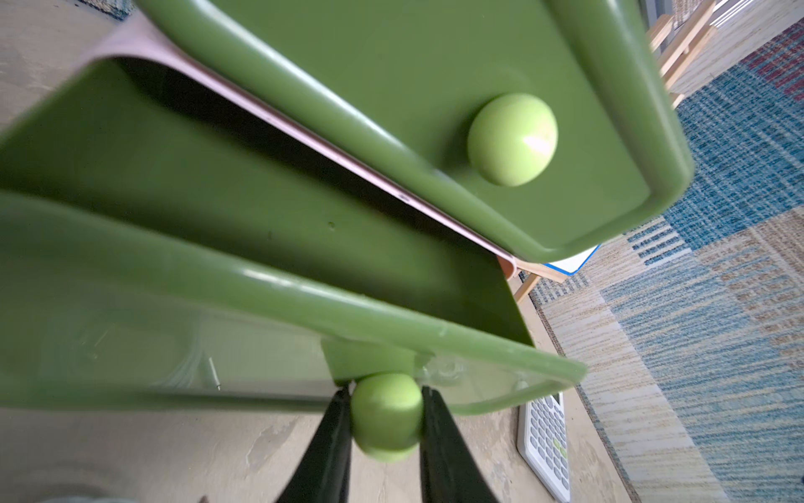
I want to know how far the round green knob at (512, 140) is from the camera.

2.7 inches

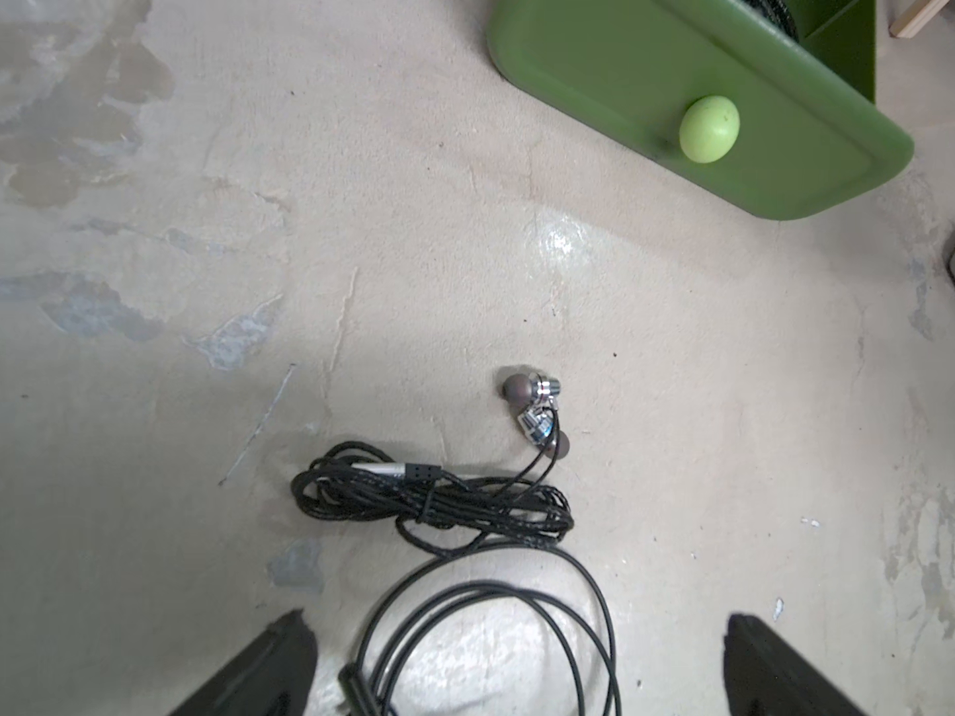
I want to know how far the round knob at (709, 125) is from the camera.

7.2 inches

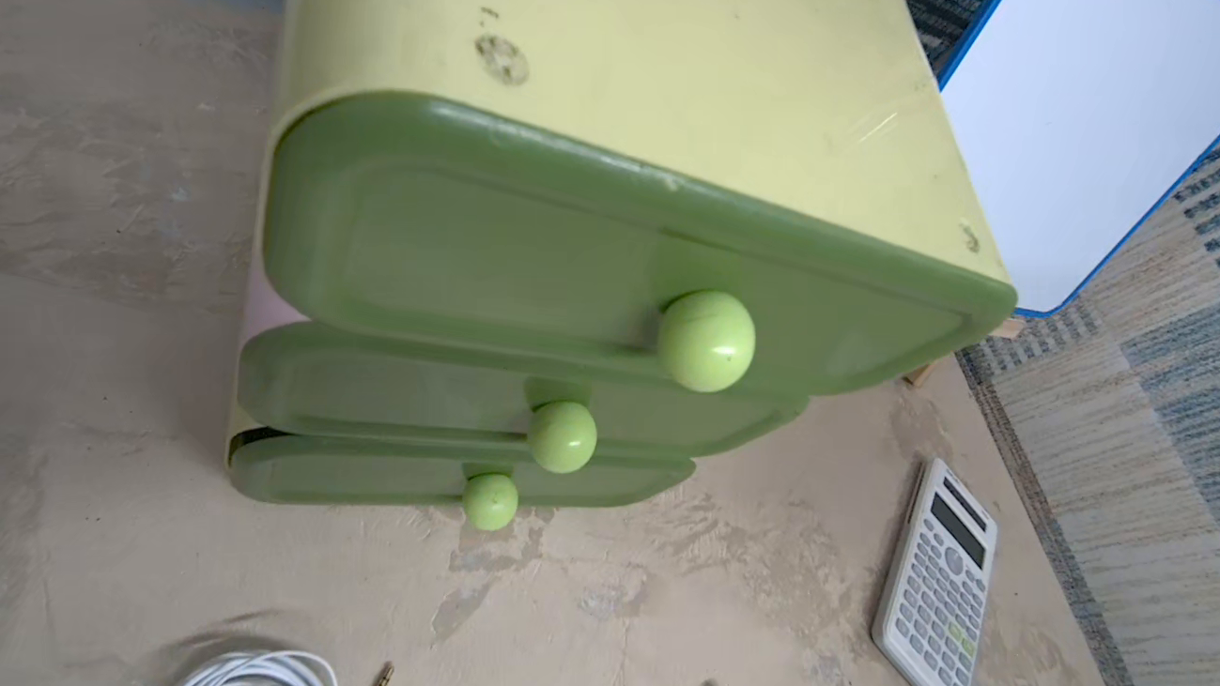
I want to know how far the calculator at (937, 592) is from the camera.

17.1 inches

